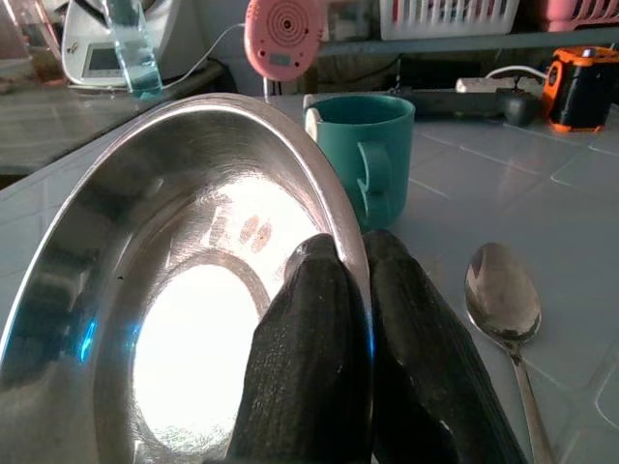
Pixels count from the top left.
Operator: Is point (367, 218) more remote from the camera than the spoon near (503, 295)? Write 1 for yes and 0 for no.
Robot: 1
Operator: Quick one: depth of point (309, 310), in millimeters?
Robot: About 66 mm from the camera.
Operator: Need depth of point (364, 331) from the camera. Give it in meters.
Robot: Roughly 0.071 m from the viewpoint.
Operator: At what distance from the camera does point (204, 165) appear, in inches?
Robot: The depth is 6.2 in.
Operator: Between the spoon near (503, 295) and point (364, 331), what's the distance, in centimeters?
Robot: Somewhere around 18.5 cm.
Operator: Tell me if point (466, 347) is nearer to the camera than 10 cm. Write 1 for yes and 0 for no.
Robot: 1
